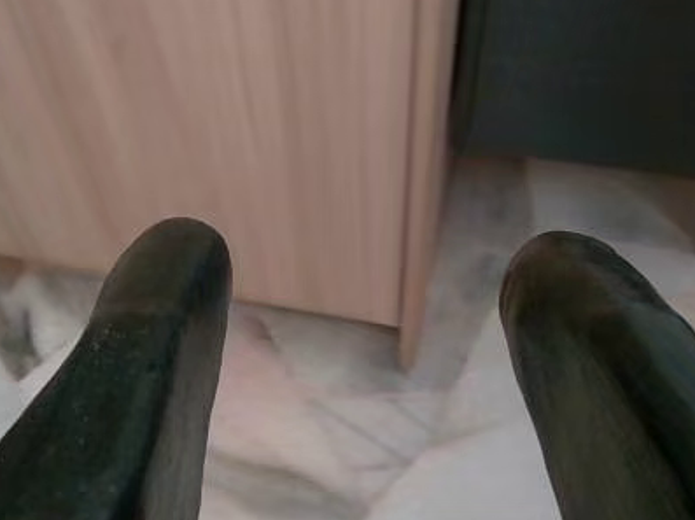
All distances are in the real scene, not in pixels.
Judging from the image, how far is the point at 386,168 from the point at 676,414? Roughly is fine. Don't use digits.
Answer: fifty-six centimetres
Judging from the image, how far is the point at 303,498 from the point at 336,81? Roughly is fine. Don't use digits.
Answer: forty-six centimetres
Judging from the image, how far is the point at 403,282 from the point at 100,70? Roughly is fine. Don't use digits.
Answer: thirty-six centimetres
What's the z-distance of the point at 403,282 from the camera? Roughly is fine. Don't use digits.
Answer: seventy-three centimetres
In terms of distance from the camera, by what margin does the point at 417,212 exceed the point at 336,81? Roughly is fine. Don't use digits.
Answer: ten centimetres
Say whether the point at 386,168 sits closer to the lens than the point at 303,498 does.
Answer: yes
Checking: how far is the point at 100,70 from my camera right now? Roughly is fine. Don't use digits.
Answer: sixty centimetres
